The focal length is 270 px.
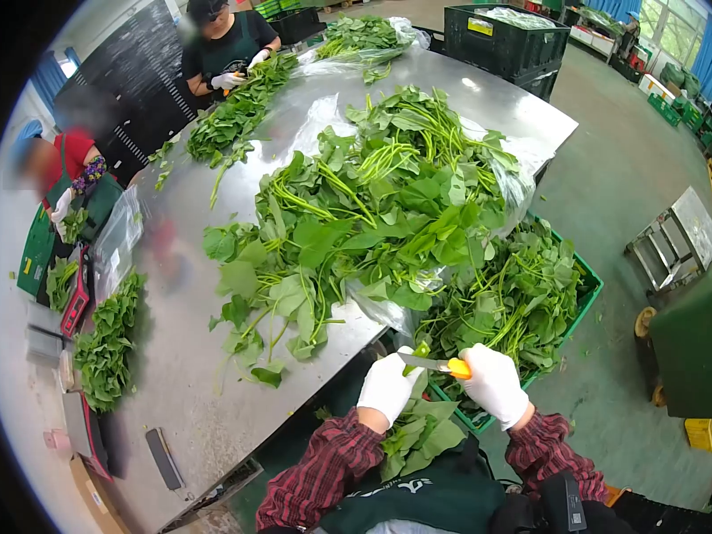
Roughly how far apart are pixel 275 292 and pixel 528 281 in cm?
52.9

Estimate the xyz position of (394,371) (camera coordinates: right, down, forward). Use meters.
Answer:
(0.048, 0.138, 0.339)

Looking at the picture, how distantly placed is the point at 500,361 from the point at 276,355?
0.397 metres

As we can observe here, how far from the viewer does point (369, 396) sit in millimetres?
332

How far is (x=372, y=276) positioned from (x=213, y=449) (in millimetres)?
514

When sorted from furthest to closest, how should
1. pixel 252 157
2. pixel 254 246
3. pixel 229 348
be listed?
pixel 252 157 → pixel 229 348 → pixel 254 246

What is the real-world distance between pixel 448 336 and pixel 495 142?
1.585 ft

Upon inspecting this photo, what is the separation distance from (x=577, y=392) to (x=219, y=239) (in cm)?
160.6

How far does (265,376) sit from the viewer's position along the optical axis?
46.0 cm

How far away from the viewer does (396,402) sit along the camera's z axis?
314mm

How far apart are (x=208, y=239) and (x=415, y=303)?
1.411 ft

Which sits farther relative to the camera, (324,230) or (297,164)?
(297,164)

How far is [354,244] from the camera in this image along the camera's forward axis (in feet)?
1.493

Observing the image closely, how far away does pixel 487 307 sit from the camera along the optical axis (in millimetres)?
599

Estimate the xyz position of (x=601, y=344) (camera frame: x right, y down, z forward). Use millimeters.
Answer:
(1296, 407, 975)

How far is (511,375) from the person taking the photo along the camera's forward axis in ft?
1.016

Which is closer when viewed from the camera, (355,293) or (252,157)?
(355,293)

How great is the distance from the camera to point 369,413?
311mm

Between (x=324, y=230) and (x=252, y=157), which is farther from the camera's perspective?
(x=252, y=157)

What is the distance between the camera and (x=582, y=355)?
3.285 ft

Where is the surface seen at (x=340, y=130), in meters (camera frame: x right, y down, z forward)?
(-0.055, -0.380, 0.697)

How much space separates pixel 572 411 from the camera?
923 mm

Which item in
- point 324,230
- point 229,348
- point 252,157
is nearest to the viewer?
point 324,230
